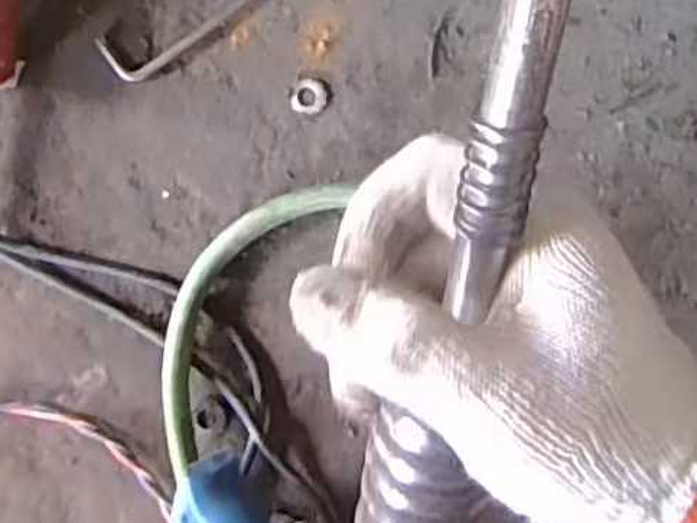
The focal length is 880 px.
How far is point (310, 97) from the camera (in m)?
0.556
